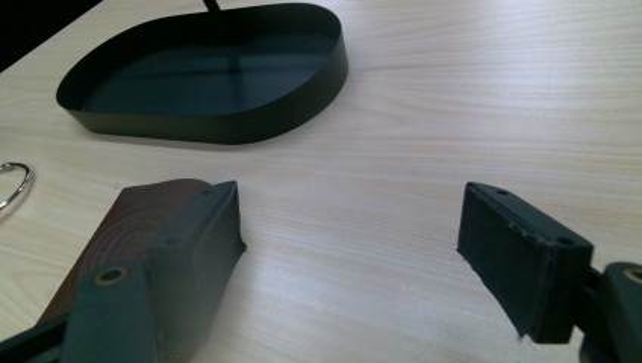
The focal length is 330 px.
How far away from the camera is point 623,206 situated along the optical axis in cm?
15.3

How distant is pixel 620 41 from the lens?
0.217m

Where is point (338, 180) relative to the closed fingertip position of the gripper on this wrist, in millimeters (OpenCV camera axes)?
(2, -7, 90)

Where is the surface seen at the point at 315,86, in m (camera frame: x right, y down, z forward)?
(-0.003, -0.066, 0.232)

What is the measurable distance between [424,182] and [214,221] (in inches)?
5.34

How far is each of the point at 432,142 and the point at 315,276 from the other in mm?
108

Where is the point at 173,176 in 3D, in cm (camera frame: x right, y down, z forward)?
(-10.8, -0.4, 24.2)

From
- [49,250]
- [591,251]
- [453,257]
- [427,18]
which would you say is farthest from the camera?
[427,18]

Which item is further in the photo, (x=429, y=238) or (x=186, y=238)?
(x=429, y=238)

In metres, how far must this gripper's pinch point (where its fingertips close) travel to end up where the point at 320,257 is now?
0.070

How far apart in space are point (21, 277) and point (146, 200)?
0.108m

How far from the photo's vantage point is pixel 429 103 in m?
0.226

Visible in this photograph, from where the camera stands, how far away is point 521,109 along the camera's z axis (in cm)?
20.3

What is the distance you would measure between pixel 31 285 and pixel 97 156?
115 millimetres

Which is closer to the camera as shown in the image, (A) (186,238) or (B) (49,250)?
(A) (186,238)

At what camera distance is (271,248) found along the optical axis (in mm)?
184

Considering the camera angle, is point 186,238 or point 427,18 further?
point 427,18

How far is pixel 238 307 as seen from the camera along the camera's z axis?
6.55 inches

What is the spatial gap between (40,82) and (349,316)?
1.644 feet

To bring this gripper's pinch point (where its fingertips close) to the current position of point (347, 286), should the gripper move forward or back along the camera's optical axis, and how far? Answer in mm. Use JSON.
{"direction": "forward", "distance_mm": 48}

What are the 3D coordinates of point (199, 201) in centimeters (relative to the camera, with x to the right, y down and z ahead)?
(-3.3, 0.6, 9.0)

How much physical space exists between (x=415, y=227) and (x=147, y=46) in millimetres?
380

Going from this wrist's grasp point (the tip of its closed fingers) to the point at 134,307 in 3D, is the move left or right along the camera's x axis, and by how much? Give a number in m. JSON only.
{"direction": "left", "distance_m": 0.040}

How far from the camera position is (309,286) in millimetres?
165

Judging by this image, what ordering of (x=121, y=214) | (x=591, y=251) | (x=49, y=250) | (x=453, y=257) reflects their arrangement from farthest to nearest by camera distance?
1. (x=49, y=250)
2. (x=121, y=214)
3. (x=453, y=257)
4. (x=591, y=251)

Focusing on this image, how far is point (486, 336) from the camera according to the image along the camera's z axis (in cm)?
13.3

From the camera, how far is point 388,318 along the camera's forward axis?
14.6 cm
